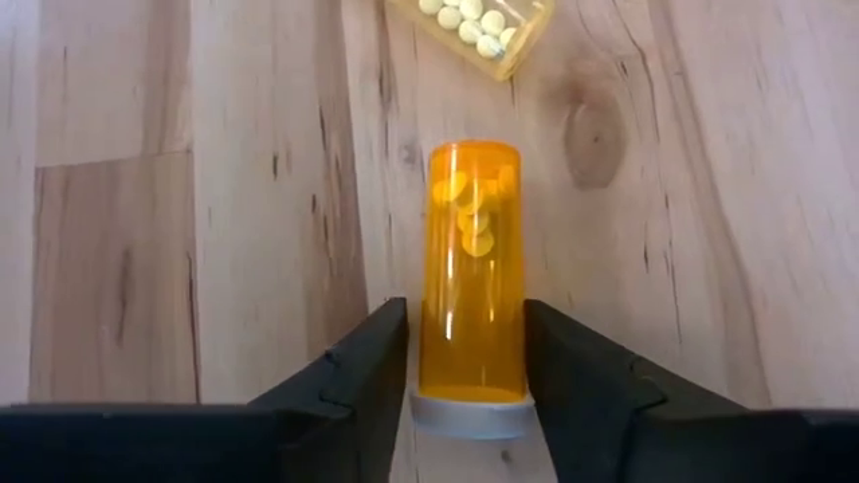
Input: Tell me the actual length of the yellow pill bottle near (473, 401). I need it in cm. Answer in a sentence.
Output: It's about 6.6 centimeters long.
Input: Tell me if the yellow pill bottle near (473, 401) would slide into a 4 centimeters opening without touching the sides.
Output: yes
